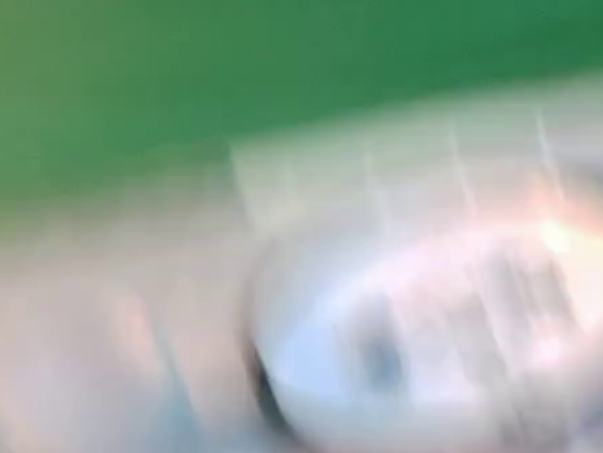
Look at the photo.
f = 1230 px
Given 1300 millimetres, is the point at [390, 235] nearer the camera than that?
yes

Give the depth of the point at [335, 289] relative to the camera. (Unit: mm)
531 millimetres

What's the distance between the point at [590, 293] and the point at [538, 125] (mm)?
122 millimetres

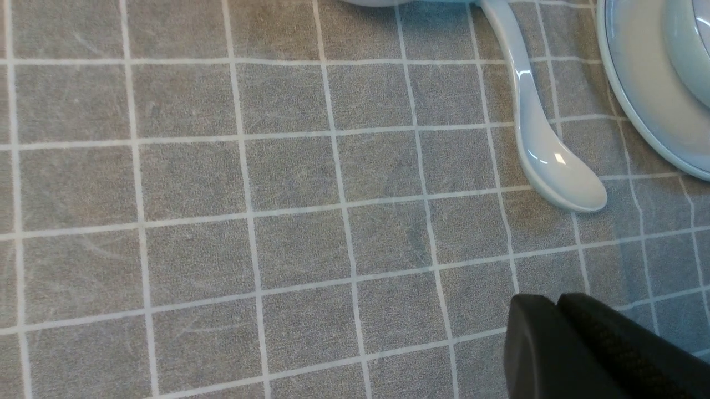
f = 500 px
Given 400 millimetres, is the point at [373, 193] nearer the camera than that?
yes

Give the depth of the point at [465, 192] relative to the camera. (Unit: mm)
288 millimetres

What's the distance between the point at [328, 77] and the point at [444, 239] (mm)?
109 millimetres

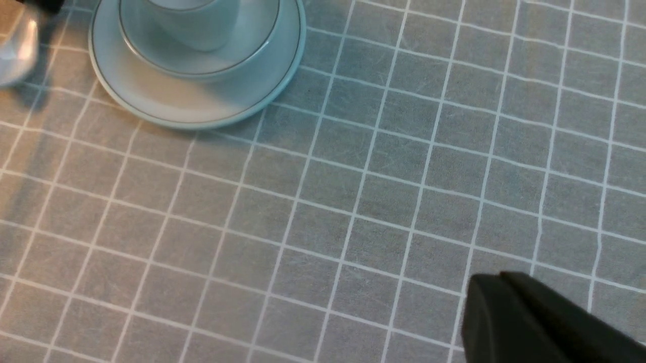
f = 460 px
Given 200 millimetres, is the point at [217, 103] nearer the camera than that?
no

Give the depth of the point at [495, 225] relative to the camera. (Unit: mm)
372 millimetres

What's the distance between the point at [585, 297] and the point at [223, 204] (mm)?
295 millimetres

